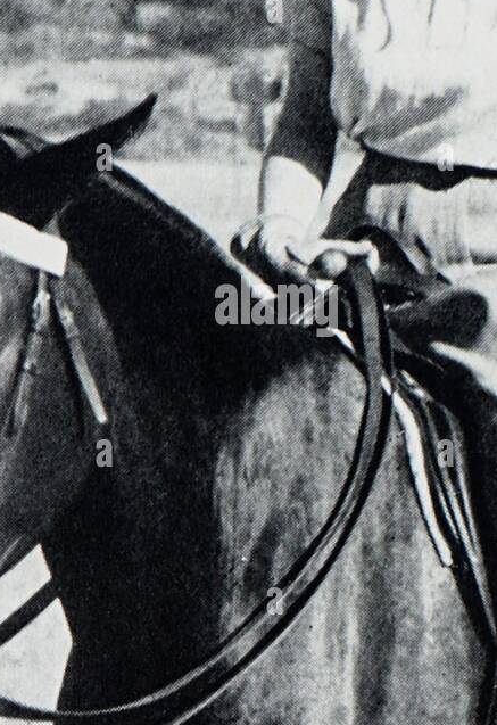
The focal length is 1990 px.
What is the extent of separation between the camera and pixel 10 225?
3.29 m

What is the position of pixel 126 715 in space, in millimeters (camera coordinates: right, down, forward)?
(-213, 617, 3485)

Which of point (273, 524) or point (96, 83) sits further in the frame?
point (96, 83)

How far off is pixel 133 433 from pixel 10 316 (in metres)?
0.31

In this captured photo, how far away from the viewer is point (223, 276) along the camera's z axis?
11.4 ft

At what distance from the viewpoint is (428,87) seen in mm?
3883

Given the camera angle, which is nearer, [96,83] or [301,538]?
[301,538]

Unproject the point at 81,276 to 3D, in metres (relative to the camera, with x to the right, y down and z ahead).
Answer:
(-0.28, -0.15, 3.39)

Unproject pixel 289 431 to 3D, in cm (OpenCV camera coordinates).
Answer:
(7, 12, 349)

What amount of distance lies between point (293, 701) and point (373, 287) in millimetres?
744

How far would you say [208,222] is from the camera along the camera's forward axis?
4.49 meters

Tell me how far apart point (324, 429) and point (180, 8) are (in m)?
1.36

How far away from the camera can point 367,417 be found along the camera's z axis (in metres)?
3.47

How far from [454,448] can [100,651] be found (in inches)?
28.8

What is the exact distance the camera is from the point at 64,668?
4190 millimetres

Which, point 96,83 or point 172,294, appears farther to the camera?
point 96,83

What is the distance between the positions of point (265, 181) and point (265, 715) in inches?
43.3

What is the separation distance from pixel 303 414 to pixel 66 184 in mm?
587

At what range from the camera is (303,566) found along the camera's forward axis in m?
3.46

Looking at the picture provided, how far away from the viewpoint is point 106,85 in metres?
4.57

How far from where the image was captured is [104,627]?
3489 millimetres
